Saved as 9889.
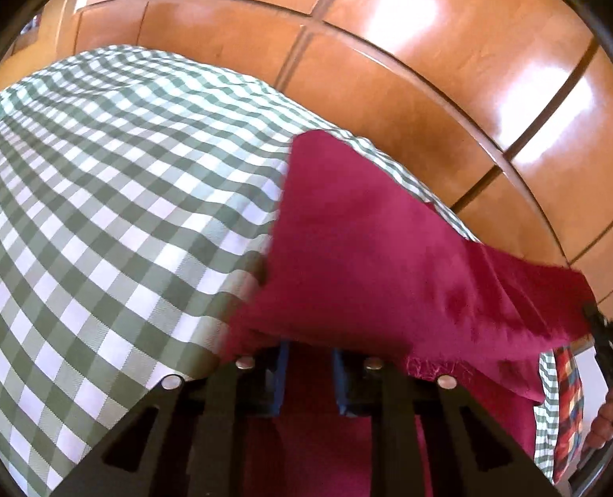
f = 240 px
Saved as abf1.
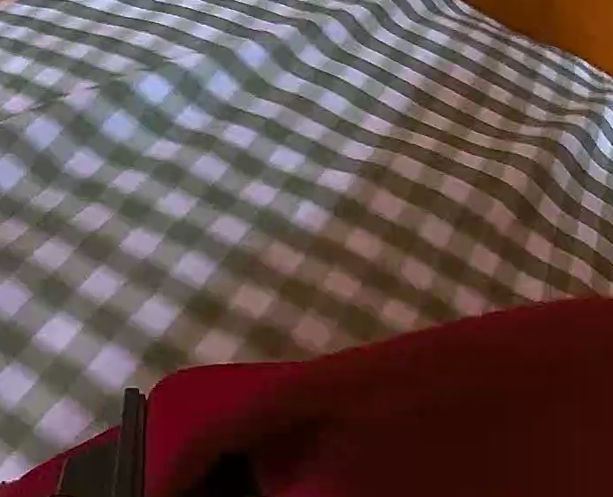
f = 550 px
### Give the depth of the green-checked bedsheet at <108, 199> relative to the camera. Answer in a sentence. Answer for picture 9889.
Along the camera's viewing axis, the green-checked bedsheet at <108, 199> is 11.8 centimetres out.

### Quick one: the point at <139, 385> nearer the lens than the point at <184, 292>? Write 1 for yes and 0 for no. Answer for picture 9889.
1

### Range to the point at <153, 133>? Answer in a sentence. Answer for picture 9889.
Measured from the camera, the point at <153, 133> is 16.7 centimetres away.

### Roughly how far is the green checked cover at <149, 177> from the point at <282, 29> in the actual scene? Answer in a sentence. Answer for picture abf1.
The distance from the green checked cover at <149, 177> to the point at <282, 29> is 15.5 centimetres.

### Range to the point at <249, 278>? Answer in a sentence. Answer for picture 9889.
The point at <249, 278> lies at roughly 12.6 centimetres from the camera.

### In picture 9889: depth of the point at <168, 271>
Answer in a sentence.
The estimated depth of the point at <168, 271> from the camera is 11.5 centimetres.

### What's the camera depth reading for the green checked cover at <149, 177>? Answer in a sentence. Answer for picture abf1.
The camera's distance to the green checked cover at <149, 177> comes out to 26.2 centimetres.

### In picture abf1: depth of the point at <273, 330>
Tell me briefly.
The point at <273, 330> sits 22.3 centimetres from the camera.

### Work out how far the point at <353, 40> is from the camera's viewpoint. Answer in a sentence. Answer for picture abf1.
From where the picture was taken, the point at <353, 40> is about 35.6 centimetres away.

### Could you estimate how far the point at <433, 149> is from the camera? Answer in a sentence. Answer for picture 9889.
The camera sees the point at <433, 149> at a depth of 34.9 centimetres.

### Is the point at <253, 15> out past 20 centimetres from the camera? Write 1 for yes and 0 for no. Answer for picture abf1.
1

